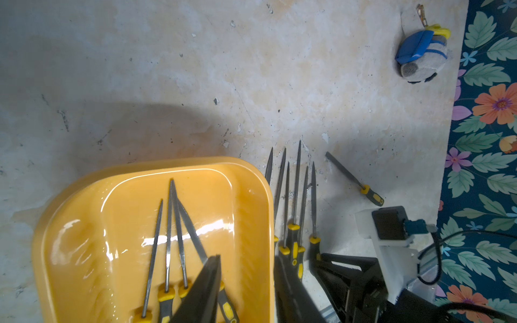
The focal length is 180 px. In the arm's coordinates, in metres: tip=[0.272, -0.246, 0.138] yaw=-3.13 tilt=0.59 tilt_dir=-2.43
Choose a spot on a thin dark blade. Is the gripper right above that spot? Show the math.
Thin dark blade: pixel (329, 156)
Going straight down, the gripper lands at: (252, 264)
Error right in the image ≈ 0.200 m
Error up in the image ≈ 0.038 m
Image right, in the arm's axes = (cos(yaw), sin(yaw)) = (cos(-3.13), sin(-3.13)) = (-1.000, -0.012)
Image up, in the arm's axes = (-sin(yaw), cos(yaw)) = (0.012, -1.000)
Move = error right * image right + error up * image up = 0.200 * (-1.000, -0.012) + 0.038 * (0.012, -1.000) = (-0.200, -0.040) m
Target = tip + move = (0.272, -0.246) + (-0.200, -0.040) = (0.072, -0.286) m
Length of the move = sqrt((-0.200)^2 + (-0.040)^2) = 0.204 m
Lined up (within 0.02 m)? 0.204 >= 0.02, so no
